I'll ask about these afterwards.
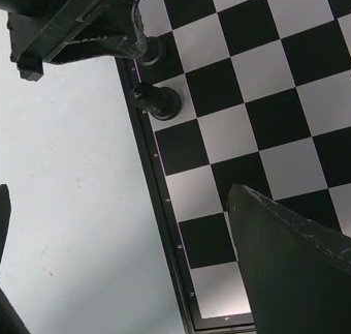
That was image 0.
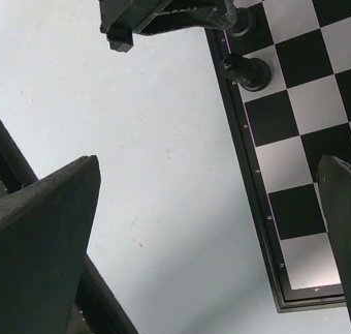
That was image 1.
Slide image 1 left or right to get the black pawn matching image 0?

Left.

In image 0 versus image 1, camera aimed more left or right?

Right.

